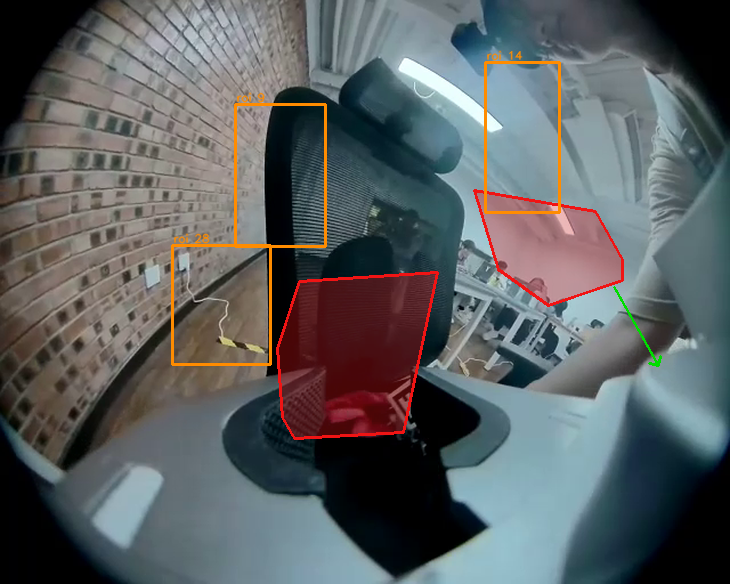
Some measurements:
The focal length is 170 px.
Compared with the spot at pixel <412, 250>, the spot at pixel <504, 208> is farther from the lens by 265 cm.
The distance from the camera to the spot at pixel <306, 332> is 21 cm.
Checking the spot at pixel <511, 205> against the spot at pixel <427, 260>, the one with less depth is the spot at pixel <427, 260>.
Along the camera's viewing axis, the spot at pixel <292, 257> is 19 cm out.
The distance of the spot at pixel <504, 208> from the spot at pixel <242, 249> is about 466 cm.
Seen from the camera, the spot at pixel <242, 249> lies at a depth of 151 cm.
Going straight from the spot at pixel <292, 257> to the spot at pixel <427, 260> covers 27 cm.
